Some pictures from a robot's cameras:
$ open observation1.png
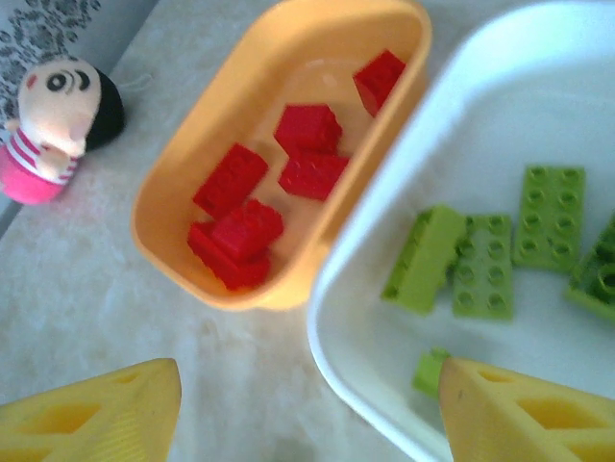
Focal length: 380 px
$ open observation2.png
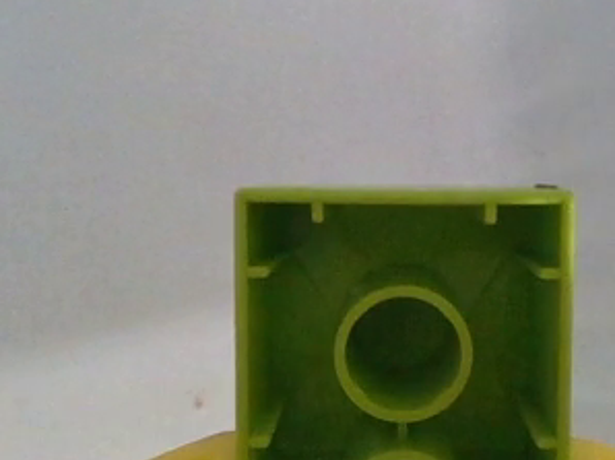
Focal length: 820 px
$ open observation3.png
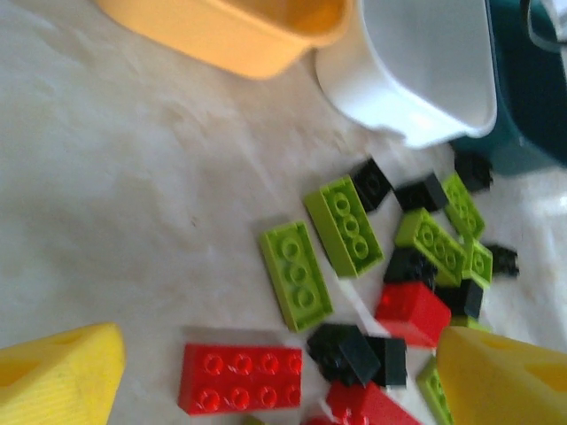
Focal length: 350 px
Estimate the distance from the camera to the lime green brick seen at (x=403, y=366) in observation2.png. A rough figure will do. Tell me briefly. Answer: 4 inches, roughly.
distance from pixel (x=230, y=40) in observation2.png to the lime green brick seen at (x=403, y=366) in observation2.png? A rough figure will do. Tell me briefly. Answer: Approximately 4 inches.
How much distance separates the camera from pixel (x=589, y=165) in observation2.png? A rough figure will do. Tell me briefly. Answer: That's 6 inches.
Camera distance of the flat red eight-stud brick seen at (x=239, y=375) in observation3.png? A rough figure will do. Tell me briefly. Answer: 7 inches.
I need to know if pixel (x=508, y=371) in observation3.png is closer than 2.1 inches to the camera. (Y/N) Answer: N
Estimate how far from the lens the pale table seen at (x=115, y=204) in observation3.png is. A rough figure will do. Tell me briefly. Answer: Roughly 7 inches.
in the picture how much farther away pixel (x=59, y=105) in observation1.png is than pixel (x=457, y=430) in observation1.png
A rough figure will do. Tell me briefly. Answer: Pixel (x=59, y=105) in observation1.png is 12 inches farther back.
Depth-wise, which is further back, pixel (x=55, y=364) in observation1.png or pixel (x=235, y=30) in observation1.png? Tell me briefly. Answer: Pixel (x=235, y=30) in observation1.png is further away.
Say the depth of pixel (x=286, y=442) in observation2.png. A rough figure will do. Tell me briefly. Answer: Close to 4 inches.
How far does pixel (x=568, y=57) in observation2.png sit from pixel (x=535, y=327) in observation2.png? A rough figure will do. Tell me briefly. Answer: About 4 inches.
